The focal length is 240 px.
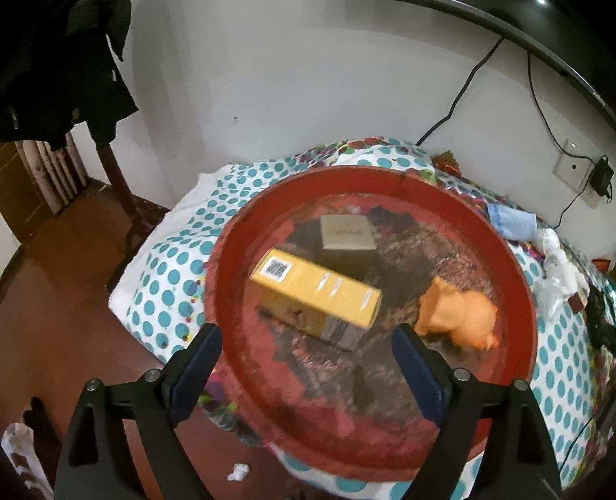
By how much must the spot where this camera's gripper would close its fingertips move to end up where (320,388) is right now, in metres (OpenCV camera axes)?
(0.011, 0.060, 0.028)

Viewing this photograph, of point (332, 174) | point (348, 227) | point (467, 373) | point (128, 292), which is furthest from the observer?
point (128, 292)

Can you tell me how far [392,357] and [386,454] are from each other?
8.1 cm

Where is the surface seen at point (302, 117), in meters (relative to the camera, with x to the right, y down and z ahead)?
(-0.009, -0.315, 0.456)

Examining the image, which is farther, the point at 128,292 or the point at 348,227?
the point at 128,292

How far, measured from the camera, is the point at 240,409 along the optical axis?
0.375 ft

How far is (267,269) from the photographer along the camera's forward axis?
0.162 meters

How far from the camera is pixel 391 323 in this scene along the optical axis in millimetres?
194

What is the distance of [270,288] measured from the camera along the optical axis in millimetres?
158

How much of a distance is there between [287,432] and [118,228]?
5.050 feet

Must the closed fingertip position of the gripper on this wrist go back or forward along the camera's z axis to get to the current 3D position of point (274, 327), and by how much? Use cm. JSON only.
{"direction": "forward", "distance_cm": 5.8}

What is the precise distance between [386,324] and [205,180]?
567mm

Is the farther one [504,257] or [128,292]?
[128,292]

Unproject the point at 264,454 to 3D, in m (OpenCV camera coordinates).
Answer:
(-0.134, 0.615, 0.557)

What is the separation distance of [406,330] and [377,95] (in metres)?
0.436

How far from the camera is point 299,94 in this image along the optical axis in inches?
16.30

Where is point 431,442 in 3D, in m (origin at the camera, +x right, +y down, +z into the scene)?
(0.098, 0.142, 0.125)

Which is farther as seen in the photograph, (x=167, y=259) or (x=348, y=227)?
(x=167, y=259)

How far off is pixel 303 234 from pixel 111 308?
0.400 m

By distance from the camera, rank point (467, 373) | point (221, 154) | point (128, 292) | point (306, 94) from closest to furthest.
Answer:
point (467, 373) < point (128, 292) < point (306, 94) < point (221, 154)

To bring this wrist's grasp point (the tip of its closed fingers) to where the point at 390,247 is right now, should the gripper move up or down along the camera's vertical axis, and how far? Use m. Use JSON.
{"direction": "up", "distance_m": 0.049}

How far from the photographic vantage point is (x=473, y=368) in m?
0.162

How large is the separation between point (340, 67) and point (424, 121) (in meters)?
0.191

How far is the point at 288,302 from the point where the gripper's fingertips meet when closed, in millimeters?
33

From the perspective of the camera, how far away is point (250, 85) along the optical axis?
1.416 feet

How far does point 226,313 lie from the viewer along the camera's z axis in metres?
0.182

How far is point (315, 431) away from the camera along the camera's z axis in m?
0.137
